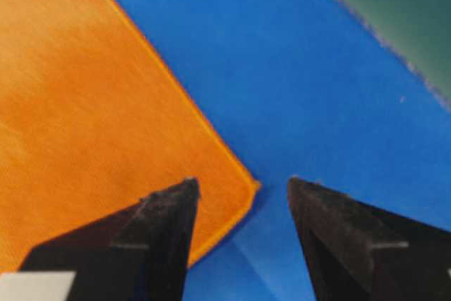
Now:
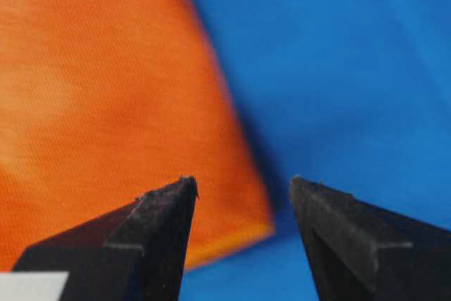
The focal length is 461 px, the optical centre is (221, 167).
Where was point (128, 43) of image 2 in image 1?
out of view
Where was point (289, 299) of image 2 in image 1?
out of view
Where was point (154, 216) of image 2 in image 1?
on the gripper
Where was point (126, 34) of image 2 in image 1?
out of view
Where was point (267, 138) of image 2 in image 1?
hidden
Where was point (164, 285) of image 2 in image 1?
on the gripper
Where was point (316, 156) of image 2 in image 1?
hidden
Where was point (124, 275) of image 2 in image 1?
on the gripper
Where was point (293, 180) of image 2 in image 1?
on the gripper
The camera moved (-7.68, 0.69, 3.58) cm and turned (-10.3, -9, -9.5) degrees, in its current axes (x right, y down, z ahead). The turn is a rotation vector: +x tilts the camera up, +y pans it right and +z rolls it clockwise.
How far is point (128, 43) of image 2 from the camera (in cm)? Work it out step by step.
In image 1: out of view, so can't triangulate
Depth by eye: about 24.5 cm
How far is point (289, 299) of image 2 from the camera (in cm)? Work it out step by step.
In image 1: out of view, so can't triangulate
Depth by eye: about 22.5 cm
